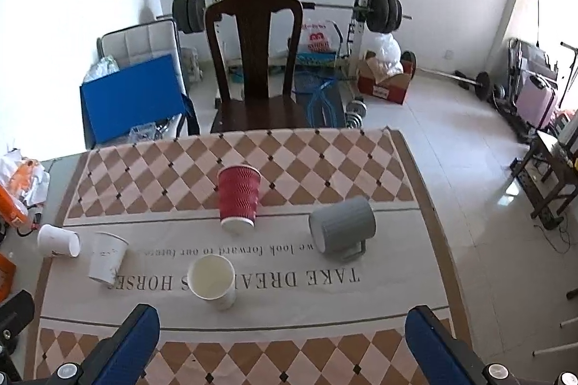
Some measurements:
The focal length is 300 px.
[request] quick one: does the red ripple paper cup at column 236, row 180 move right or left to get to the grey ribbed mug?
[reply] right
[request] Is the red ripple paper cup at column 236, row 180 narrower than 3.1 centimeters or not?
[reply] no
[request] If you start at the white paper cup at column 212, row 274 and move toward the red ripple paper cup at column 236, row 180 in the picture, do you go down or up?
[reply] up
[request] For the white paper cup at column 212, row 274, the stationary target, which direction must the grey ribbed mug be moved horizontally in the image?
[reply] left
